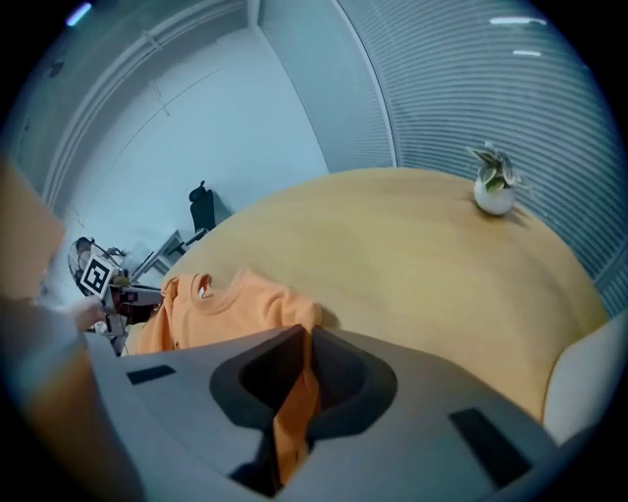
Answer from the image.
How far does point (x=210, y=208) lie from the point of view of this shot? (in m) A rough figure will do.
1.39 meters
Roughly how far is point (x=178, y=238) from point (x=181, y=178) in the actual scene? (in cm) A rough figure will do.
85 centimeters
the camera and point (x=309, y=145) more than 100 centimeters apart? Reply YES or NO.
YES
